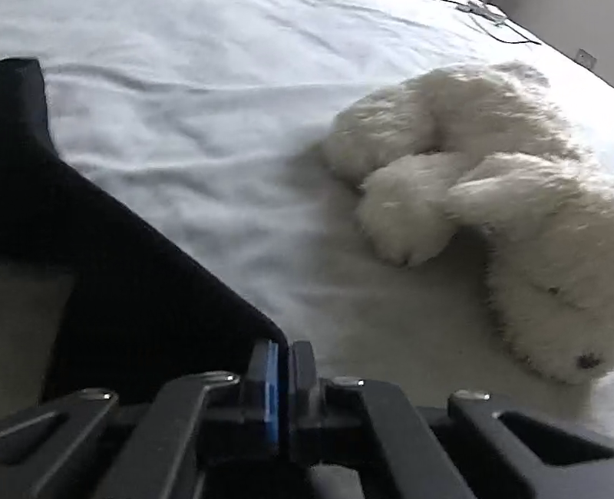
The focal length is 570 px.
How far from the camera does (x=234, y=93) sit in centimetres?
44.6

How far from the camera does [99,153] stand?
0.327 metres

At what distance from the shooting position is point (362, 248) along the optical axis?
34.3 cm

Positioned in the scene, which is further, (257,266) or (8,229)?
(257,266)

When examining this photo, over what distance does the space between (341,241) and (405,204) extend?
4.4 cm

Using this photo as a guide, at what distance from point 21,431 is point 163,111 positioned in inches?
13.50

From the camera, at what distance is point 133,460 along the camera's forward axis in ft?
0.230

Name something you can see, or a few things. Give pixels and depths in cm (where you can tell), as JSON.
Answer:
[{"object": "plush toy", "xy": [519, 211], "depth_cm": 29.1}, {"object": "bed", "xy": [142, 11], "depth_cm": 53.1}, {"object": "black garment", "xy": [94, 227]}]

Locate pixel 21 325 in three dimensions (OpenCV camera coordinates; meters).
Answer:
(-0.121, 0.034, 0.220)

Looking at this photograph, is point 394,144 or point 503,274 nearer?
point 503,274

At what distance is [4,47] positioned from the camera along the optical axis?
391 millimetres

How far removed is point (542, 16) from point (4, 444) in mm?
2459

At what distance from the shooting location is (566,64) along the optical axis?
3.507 ft

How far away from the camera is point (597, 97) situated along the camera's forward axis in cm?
93.1

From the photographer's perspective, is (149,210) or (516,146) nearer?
(149,210)

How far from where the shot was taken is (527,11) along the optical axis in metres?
2.113

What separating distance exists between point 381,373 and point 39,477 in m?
0.224

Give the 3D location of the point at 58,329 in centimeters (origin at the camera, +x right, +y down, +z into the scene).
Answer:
(-10.4, 3.5, 22.3)
